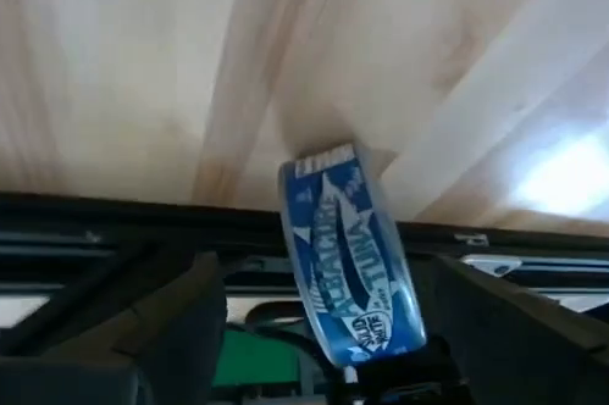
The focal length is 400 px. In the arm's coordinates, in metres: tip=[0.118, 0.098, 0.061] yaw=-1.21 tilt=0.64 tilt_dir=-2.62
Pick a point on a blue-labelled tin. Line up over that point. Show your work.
Blue-labelled tin: at (349, 260)
Where the gripper would land: (306, 101)
Error right in the image ≈ 0.009 m
Error up in the image ≈ -0.022 m
Image right, in the arm's axes = (cos(yaw), sin(yaw)) = (cos(-1.21), sin(-1.21)) = (0.353, -0.936)
Image up, in the arm's axes = (-sin(yaw), cos(yaw)) = (0.936, 0.353)
Move = error right × image right + error up × image up = 0.009 × (0.353, -0.936) + (-0.022) × (0.936, 0.353) = (-0.017, -0.016) m
Goal = tip + move = (0.118, 0.098) + (-0.017, -0.016) = (0.101, 0.082) m
Distance to move = √((-0.017)² + (-0.016)²) = 0.023 m
Lined up before the move (within 0.02 m)? 0.023 ≥ 0.02, so no
